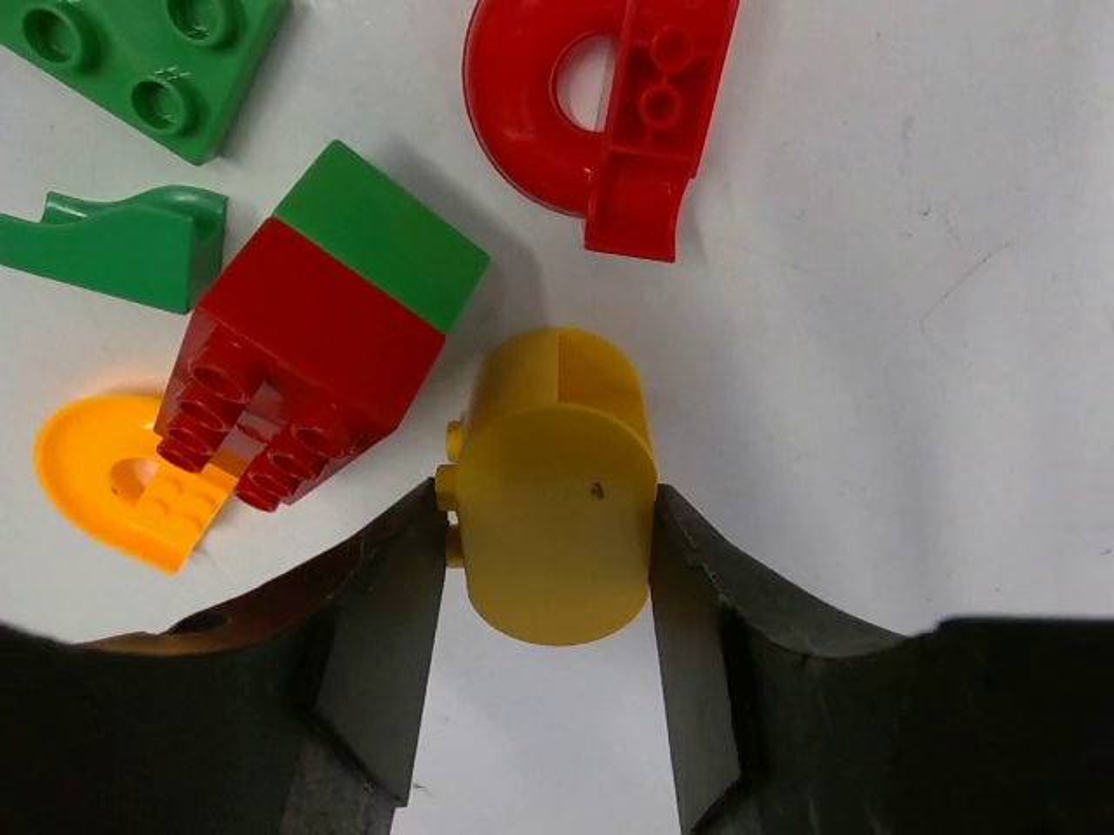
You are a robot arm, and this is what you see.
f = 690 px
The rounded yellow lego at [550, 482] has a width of 4 cm.
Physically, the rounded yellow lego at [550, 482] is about 7 cm in length.
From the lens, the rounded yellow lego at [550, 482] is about 13 cm away.
